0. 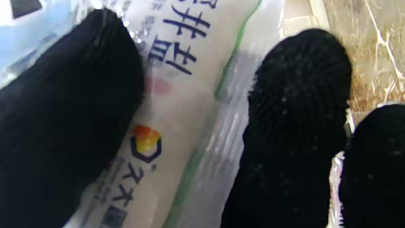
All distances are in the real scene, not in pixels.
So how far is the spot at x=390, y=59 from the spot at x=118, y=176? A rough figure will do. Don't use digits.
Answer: Forty-five centimetres.
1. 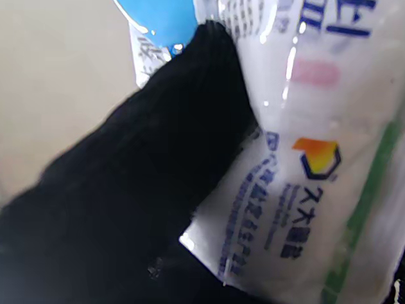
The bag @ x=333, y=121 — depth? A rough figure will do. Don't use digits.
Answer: Seven centimetres.
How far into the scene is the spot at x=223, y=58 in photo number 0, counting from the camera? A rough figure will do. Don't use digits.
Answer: Ten centimetres.
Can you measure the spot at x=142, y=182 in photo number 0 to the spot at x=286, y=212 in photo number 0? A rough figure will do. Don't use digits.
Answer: Three centimetres.
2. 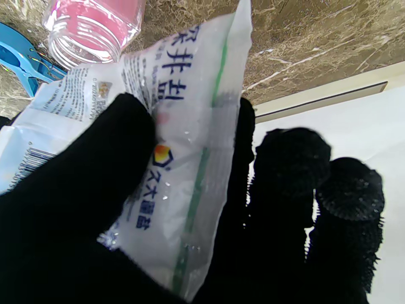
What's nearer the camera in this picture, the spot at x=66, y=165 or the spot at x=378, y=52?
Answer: The spot at x=66, y=165.
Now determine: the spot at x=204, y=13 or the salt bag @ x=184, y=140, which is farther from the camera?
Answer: The spot at x=204, y=13.
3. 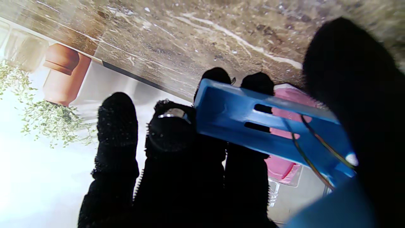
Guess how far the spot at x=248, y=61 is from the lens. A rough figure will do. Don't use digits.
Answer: Seventeen centimetres.
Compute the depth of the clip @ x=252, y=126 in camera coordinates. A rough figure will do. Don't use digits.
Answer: Ten centimetres.
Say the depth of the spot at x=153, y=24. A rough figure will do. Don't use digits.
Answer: Seventeen centimetres.
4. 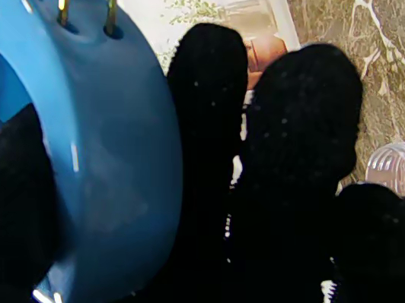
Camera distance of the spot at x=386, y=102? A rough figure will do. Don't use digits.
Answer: Forty-four centimetres.
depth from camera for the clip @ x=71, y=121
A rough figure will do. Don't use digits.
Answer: Eight centimetres.
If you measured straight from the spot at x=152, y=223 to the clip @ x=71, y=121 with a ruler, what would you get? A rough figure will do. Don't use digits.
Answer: Three centimetres.
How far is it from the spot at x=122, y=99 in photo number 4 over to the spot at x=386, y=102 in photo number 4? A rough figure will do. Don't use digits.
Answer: Forty-one centimetres.
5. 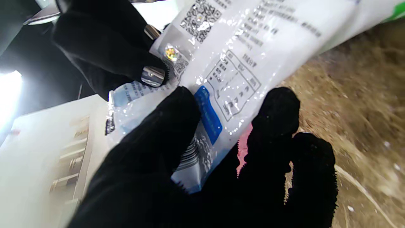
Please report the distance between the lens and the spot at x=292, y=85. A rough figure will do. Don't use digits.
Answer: Fifteen centimetres.
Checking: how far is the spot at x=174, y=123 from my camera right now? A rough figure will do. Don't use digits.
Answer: Eight centimetres.
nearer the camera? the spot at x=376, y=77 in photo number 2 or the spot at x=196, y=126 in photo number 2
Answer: The spot at x=196, y=126 in photo number 2.
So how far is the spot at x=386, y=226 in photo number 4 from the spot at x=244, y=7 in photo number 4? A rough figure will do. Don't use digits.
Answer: Seventy-one centimetres.
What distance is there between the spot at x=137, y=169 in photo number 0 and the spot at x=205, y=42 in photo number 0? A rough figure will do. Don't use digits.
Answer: Four centimetres.
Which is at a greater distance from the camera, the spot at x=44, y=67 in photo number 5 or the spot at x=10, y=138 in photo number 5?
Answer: The spot at x=44, y=67 in photo number 5.
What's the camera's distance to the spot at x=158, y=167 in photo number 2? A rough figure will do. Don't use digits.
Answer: Seven centimetres.
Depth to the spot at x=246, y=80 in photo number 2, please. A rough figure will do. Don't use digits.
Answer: Forty-two centimetres.
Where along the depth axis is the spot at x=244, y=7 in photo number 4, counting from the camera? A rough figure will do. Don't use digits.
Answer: Seventy-five centimetres.
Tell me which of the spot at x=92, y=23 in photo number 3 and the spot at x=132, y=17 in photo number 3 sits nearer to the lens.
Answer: The spot at x=132, y=17 in photo number 3.
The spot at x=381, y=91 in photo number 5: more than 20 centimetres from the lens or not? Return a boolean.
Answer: False
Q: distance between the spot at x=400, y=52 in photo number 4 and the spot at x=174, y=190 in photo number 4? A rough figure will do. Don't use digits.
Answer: Thirty-nine centimetres.
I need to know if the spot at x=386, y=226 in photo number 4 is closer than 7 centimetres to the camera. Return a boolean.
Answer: False
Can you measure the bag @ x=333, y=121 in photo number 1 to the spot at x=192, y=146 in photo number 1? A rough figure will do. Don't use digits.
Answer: Three centimetres.
